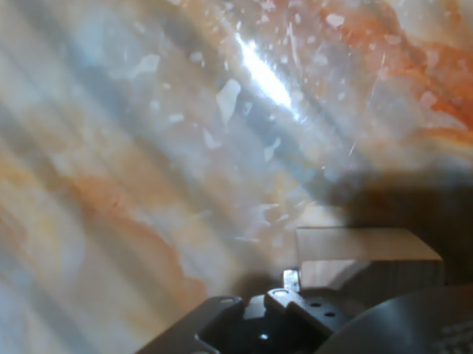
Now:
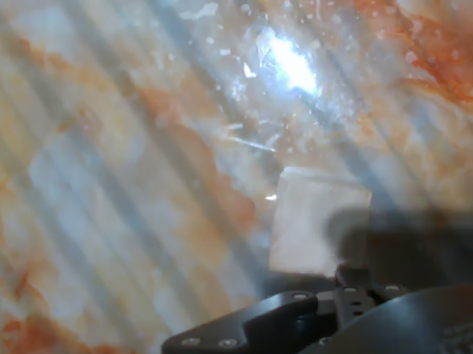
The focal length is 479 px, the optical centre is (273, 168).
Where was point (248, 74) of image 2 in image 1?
[211, 145]
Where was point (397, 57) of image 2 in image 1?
[409, 102]
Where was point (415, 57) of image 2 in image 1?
[434, 100]
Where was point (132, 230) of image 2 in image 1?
out of view
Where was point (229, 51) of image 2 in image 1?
[181, 116]
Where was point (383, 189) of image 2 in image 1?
hidden
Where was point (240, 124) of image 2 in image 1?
[209, 211]
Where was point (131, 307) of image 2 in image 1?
out of view
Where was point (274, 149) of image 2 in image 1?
[258, 239]
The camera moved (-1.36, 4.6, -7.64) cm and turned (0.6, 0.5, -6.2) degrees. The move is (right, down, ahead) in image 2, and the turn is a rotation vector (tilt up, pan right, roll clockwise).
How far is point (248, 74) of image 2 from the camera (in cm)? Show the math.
Same point in image 1: (211, 145)
Lens distortion: small
With the camera's turn undone = (211, 145) rotated by (-0.6, -0.5, 6.2) degrees = (209, 143)
Shift in y = 143 - 74 = 69 px
Pixels from centre = 143 - 168 = -25 px
Depth = (focal length * move down - pixels from centre * move ahead) / shift = (479 * 4.6 - (-25) * (-7.64)) / 69 = (2203.4 - 191) / 69 = 2012.4 / 69 = 29.2 cm
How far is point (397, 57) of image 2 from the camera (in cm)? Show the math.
Same point in image 1: (409, 102)
Lens distortion: small
With the camera's turn undone = (409, 102) rotated by (-0.6, -0.5, 6.2) degrees = (410, 122)
Shift in y = 122 - 57 = 65 px
Pixels from centre = 122 - 168 = -46 px
Depth = (focal length * move down - pixels from centre * move ahead) / shift = (479 * 4.6 - (-46) * (-7.64)) / 65 = (2203.4 - 351.44) / 65 = 1851.96 / 65 = 28.5 cm
